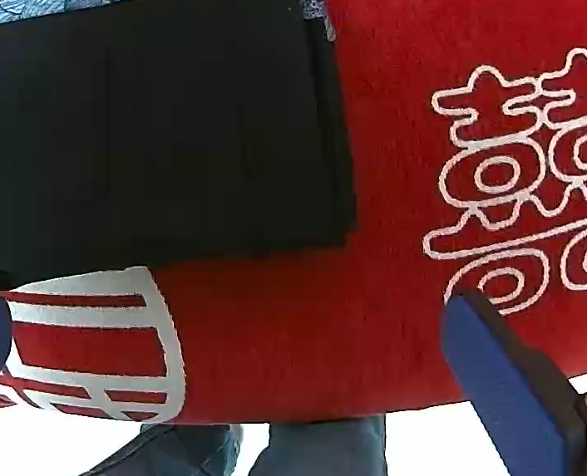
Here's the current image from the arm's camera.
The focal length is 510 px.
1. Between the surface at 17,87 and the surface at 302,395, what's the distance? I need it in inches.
11 inches
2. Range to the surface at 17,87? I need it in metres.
0.28 metres
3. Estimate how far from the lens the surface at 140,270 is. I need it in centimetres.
34 centimetres
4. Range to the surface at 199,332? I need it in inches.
14 inches
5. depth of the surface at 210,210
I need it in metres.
0.27 metres
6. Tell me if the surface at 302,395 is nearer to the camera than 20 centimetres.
no
